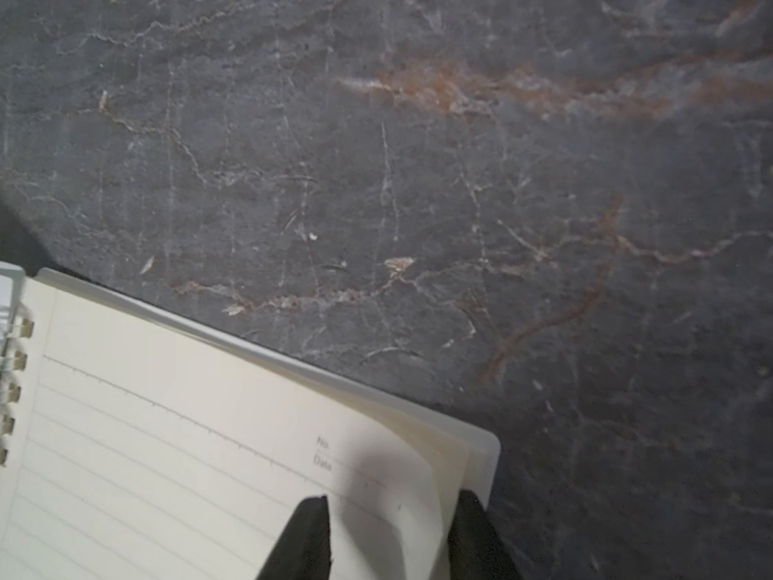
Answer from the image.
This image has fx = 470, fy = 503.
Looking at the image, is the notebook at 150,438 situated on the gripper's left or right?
left

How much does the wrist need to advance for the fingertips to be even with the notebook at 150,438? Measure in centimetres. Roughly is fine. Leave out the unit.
4

